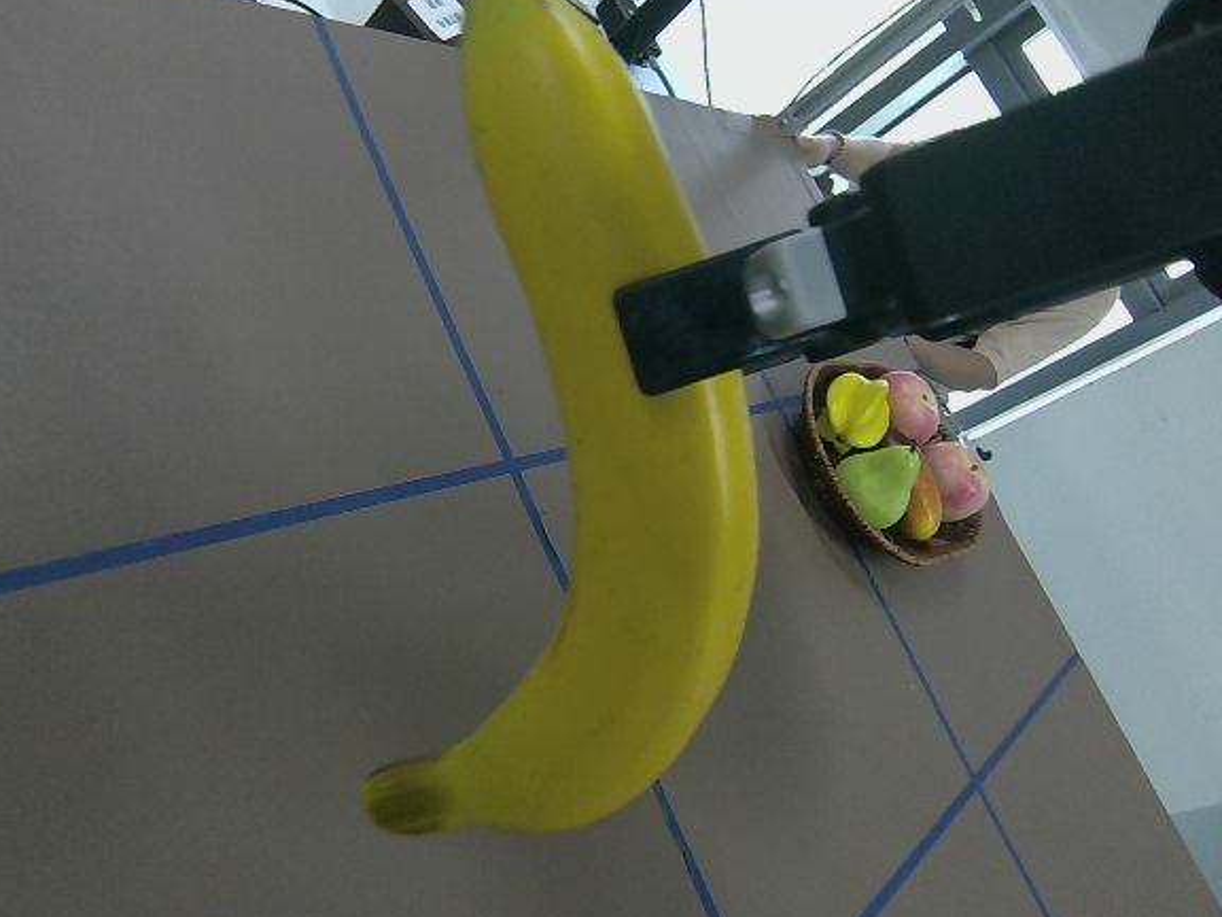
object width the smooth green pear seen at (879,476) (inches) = 2.6
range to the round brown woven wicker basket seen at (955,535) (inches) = 41.4
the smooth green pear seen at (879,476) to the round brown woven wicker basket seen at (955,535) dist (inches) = 7.3
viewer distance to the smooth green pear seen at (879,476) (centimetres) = 93.2
